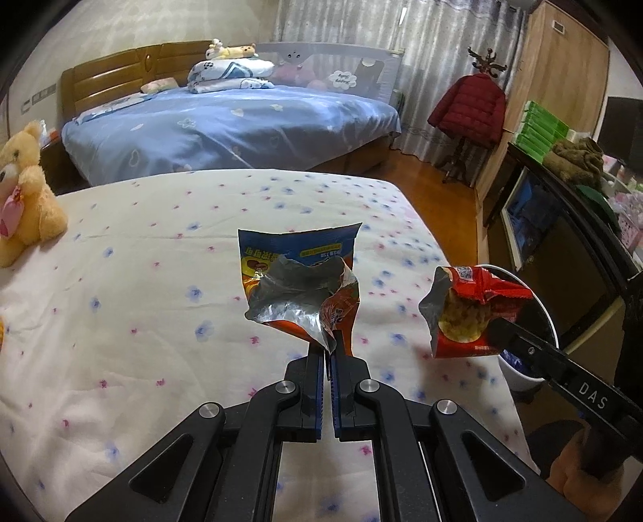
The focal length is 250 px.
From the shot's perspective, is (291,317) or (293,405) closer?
(293,405)

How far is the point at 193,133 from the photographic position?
41.6cm

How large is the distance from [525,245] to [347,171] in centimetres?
91.8

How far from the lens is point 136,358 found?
0.472ft

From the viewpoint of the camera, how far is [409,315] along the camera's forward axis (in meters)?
0.22

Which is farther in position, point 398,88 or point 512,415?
point 398,88

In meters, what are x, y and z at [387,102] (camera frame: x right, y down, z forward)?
(0.461, -1.297, 1.495)

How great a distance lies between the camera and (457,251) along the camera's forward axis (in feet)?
3.93

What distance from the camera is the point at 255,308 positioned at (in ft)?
0.36

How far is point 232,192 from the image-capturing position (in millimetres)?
312

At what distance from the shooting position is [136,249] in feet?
0.71

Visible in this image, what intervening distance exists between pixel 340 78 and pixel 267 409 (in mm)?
2176

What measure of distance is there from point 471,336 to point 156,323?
240 mm

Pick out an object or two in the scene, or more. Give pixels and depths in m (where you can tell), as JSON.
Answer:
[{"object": "bin", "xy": [542, 309]}, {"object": "red snack bag", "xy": [461, 309], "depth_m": 0.149}, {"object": "flowered bed", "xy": [140, 300], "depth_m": 0.178}, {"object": "torn blue snack bag", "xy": [299, 281], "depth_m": 0.113}]

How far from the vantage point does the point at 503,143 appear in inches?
50.82

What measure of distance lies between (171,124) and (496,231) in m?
1.33

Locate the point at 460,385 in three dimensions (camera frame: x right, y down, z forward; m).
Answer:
(0.114, 0.093, 0.173)

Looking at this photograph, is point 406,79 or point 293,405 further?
point 406,79
